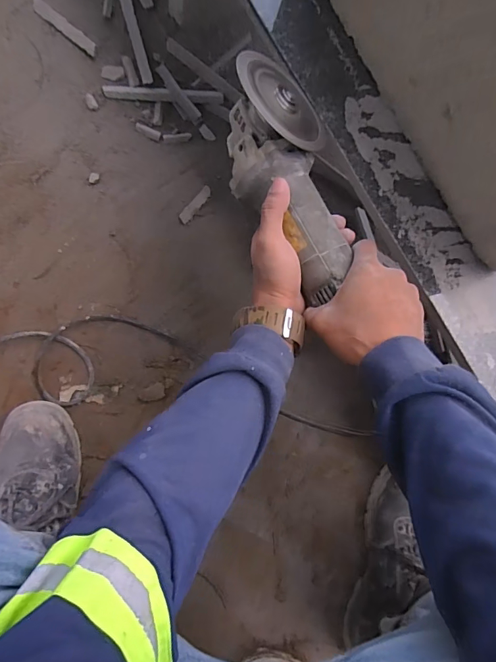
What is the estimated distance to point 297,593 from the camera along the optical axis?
0.61 m

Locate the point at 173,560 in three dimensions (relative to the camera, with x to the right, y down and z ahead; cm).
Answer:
(-4.9, 15.3, 27.6)

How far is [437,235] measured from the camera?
42.1 centimetres

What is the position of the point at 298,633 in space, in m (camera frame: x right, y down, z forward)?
(0.075, 0.444, 0.608)

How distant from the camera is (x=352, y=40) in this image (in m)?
0.42

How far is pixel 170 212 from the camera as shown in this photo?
63.4 cm

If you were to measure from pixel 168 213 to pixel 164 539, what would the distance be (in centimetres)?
48.3

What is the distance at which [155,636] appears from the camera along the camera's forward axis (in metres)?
0.24

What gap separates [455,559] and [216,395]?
189 mm

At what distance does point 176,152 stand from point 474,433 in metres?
0.57

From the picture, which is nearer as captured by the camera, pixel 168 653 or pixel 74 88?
pixel 168 653

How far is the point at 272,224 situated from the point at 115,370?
0.36 meters

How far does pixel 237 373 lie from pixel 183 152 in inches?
17.86

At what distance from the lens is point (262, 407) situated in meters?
0.34

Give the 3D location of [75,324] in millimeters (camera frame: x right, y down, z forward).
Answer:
(-249, -9, 596)

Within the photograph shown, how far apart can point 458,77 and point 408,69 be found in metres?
0.06

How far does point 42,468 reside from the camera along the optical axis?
514 mm

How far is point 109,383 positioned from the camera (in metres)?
0.61

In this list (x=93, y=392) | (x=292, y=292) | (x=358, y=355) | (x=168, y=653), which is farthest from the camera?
(x=93, y=392)

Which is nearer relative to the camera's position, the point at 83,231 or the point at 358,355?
the point at 358,355

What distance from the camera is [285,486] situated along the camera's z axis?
635mm

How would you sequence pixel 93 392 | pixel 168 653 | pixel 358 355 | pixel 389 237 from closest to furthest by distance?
pixel 168 653
pixel 358 355
pixel 389 237
pixel 93 392
